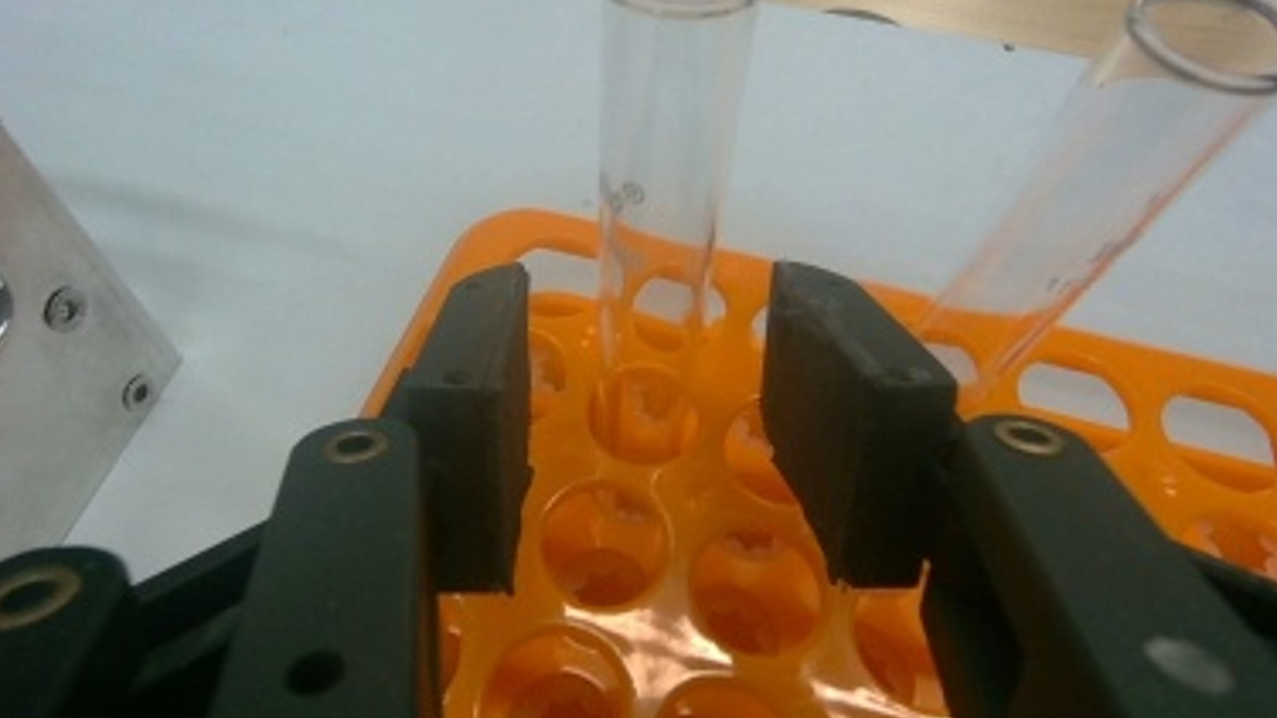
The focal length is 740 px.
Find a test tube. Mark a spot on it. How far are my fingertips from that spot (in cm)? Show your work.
Where the fingertips would meet: at (653, 376), depth ≈ 11.2 cm
Test tube: at (1210, 52), depth ≈ 6.7 cm
Forward = object depth − fingertip depth = 6.7 − 11.2 = -4.5 cm
Right of the fingertips ≈ 4.7 cm
Down from the fingertips ≈ -3.2 cm
Straight-line distance = √(forward² + right² + down²) = √((-4.5)² + 4.7² + (-3.2)²) = 7.3 cm
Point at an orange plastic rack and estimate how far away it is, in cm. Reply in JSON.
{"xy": [672, 634], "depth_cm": 10.0}
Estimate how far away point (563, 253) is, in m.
0.15
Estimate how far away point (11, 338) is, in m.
0.13
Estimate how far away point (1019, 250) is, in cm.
9.0
